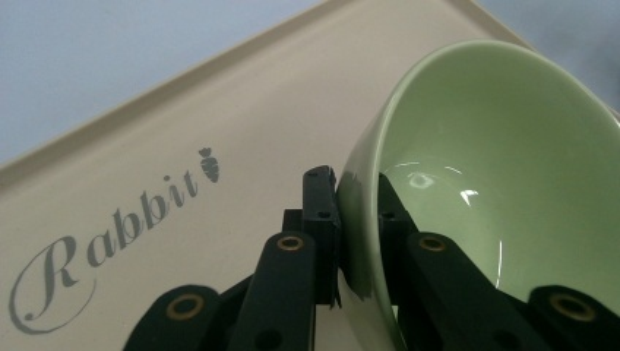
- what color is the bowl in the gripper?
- light green
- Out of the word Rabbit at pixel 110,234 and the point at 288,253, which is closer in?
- The closer one is the point at 288,253.
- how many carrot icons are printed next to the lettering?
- one
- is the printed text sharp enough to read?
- yes, it's legible
